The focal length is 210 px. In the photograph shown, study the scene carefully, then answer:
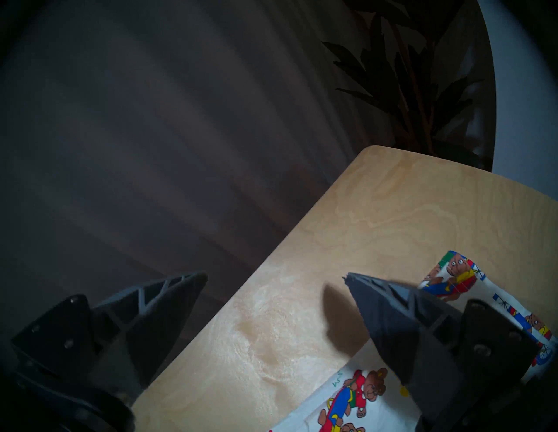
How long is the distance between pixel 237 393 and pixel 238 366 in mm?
30

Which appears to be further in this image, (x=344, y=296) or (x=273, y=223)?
(x=273, y=223)

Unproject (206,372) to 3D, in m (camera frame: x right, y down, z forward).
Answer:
(-0.090, 0.205, 0.248)

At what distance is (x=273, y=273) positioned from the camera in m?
0.285

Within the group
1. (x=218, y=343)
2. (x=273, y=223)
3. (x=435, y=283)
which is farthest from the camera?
(x=273, y=223)

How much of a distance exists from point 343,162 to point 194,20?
0.828 meters

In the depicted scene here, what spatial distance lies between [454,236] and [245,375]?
0.267 metres

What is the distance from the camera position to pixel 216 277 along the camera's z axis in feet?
3.009

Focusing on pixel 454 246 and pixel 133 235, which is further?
pixel 133 235

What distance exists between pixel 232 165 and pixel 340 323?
65.6 cm

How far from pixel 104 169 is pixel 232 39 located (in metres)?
0.547

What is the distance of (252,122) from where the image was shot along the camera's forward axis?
72.8 centimetres

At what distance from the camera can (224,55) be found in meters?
0.597

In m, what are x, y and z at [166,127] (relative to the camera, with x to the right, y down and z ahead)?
(-0.325, -0.259, 0.599)

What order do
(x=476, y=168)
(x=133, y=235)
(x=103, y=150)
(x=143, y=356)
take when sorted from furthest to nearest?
(x=133, y=235)
(x=103, y=150)
(x=476, y=168)
(x=143, y=356)

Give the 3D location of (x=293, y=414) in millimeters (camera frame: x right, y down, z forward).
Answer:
(16, 182, 164)

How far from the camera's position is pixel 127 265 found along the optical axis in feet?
2.269

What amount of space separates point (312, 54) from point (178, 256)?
3.005 feet

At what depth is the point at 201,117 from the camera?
63.8 cm

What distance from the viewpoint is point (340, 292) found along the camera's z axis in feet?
0.728

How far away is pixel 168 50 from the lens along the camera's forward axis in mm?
516

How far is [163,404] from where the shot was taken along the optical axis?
9.74 inches

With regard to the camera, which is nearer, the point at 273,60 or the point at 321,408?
the point at 321,408
